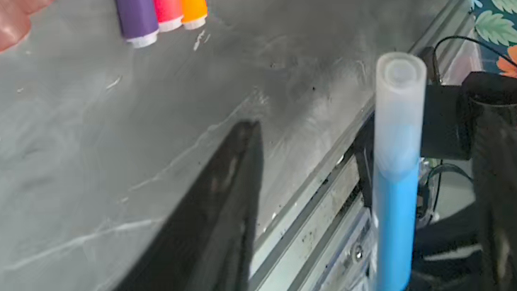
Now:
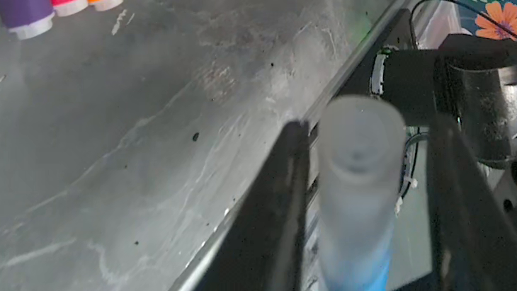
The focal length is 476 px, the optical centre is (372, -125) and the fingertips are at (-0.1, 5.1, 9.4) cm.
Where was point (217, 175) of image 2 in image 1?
[267, 183]
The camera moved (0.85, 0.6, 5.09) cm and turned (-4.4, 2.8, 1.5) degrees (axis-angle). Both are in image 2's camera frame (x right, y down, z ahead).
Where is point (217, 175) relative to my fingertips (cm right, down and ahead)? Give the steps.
Same point in image 1: (267, 183)
Lens distortion: small
Corrected for the turn = (267, 183) rotated by (4.4, -2.8, -1.5) degrees = (255, 139)
Shift in x = 255 - 217 = 38 px
Pixels from centre = 255 - 372 = -117 px
Depth = (focal length * move right - pixels from centre * move ahead) / shift = (476 * 0.85 - (-117) * 5.09) / 38 = (404.6 - (-595.53)) / 38 = 1000.13 / 38 = 26.3 cm
Right of the camera ≈ -8.5 cm
Down from the camera ≈ 15.6 cm
Offset = (right, down, depth) - fingertips = (-8.5, 15.6, 26.3) - (-0.1, 5.1, 9.4) = (-8.4, 10.5, 16.9) cm
Would closing now pinch that exact spot? no
